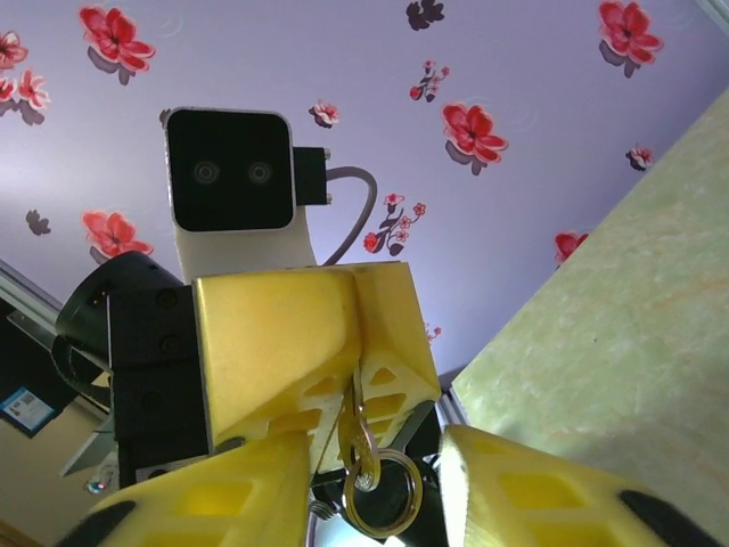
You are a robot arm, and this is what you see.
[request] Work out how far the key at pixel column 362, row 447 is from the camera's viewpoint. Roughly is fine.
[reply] 9 cm
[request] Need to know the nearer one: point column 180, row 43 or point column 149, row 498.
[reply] Point column 149, row 498
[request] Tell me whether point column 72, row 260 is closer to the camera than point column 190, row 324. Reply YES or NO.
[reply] NO
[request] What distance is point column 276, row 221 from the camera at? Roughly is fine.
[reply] 16 cm
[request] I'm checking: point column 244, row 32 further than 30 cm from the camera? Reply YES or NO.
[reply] YES
